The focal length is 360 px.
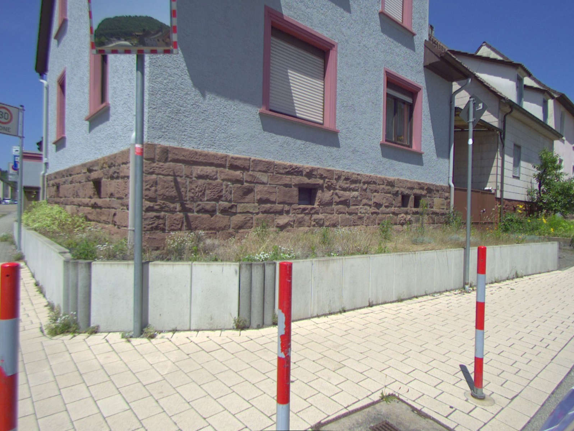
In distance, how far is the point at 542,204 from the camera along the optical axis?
51.4 ft

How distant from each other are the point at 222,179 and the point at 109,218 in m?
2.12

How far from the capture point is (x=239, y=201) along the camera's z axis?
18.6 feet

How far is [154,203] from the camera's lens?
4758 millimetres

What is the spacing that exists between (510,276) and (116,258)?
7045 millimetres

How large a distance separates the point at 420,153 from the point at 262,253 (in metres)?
6.87

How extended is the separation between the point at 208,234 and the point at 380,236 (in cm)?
311

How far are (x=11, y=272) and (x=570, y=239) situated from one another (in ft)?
52.1

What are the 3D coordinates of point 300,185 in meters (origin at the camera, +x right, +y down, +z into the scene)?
(0.27, -0.54, 6.77)

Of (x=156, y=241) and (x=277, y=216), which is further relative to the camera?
(x=277, y=216)

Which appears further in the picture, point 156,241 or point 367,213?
point 367,213

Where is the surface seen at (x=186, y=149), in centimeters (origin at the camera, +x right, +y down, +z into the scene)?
(-141, -89, 502)

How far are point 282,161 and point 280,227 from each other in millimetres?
1127

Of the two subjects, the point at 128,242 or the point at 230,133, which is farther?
the point at 230,133

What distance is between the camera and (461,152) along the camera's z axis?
14270 mm

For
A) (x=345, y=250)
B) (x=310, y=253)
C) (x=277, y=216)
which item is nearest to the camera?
(x=310, y=253)

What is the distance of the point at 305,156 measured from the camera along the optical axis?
666 cm

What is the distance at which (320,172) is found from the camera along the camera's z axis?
684 cm

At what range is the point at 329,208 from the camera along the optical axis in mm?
7086

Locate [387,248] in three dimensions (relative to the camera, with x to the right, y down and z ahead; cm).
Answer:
(153, 48, 541)

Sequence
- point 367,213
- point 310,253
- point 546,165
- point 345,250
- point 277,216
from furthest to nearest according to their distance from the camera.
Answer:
point 546,165, point 367,213, point 277,216, point 345,250, point 310,253

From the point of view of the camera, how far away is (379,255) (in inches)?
191

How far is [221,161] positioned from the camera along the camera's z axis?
5.40m
